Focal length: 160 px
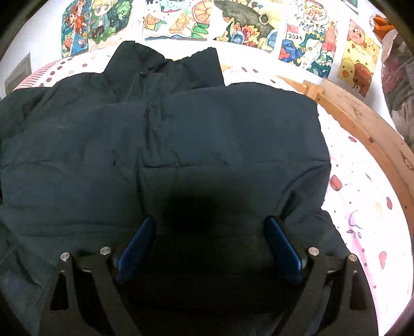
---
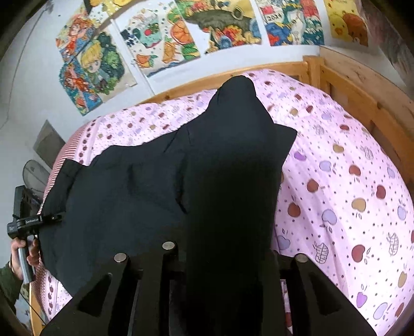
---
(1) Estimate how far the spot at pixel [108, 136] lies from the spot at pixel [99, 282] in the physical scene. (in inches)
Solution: 19.6 inches
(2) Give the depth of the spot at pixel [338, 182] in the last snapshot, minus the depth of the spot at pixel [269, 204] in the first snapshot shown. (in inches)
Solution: 0.8 inches
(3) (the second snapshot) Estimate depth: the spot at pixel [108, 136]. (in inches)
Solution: 16.8 inches
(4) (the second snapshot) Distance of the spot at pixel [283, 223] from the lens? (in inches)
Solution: 6.0 inches
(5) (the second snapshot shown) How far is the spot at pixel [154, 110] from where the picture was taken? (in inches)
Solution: 17.6 inches
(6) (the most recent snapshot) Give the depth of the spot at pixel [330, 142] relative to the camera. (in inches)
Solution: 7.0 inches
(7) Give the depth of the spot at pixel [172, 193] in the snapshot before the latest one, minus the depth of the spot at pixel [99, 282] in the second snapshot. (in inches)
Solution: 3.2 inches
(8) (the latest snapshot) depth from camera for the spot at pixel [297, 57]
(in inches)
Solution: 17.1 inches
